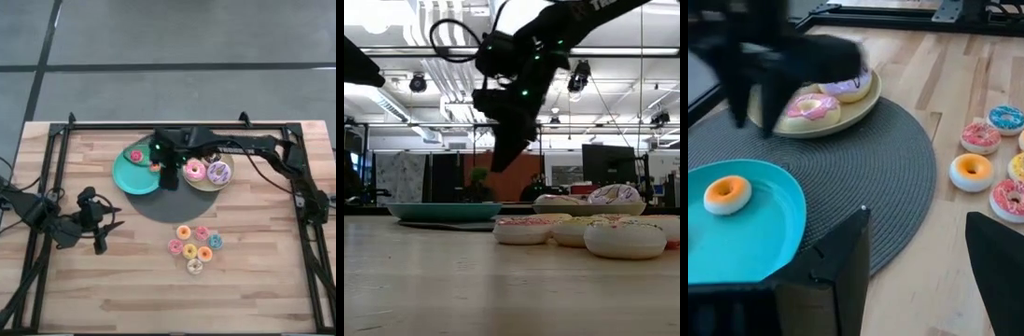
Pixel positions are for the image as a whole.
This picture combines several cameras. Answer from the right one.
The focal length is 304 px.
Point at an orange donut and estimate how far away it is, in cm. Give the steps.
Pixel: (727, 194)
Endpoints: (704, 195), (750, 195)
Apparent size = 750 - 704 = 46 px
Physical size ≈ 4.7 cm
Depth = focal length · physical size / apparent size = 304 · 4.7 / 46 = 31.1 cm
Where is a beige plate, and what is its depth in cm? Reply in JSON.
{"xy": [838, 117], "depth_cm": 40.2}
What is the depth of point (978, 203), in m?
0.319
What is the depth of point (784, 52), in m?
0.218
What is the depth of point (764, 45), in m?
0.239
